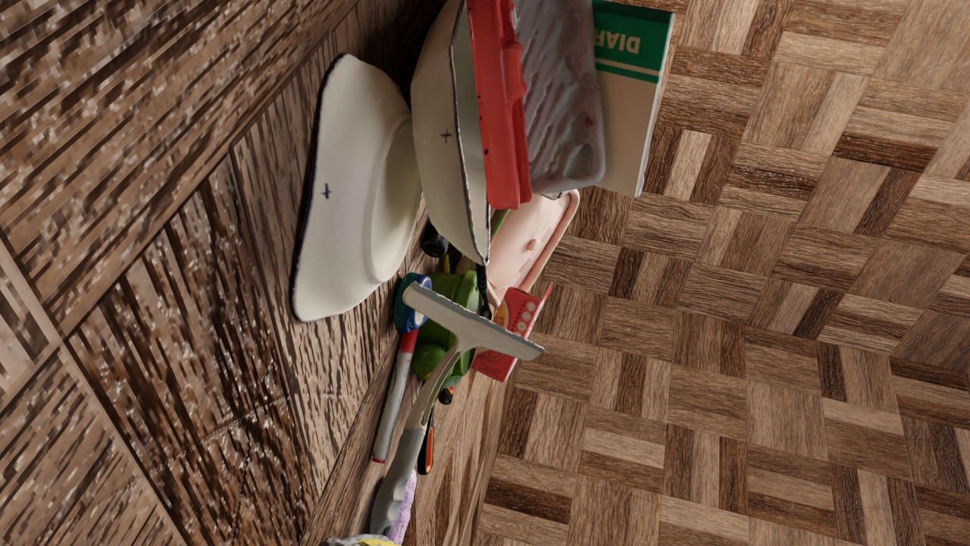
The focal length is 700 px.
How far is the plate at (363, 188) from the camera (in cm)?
46.2
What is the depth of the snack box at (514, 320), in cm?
82.9
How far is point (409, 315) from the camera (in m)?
0.638
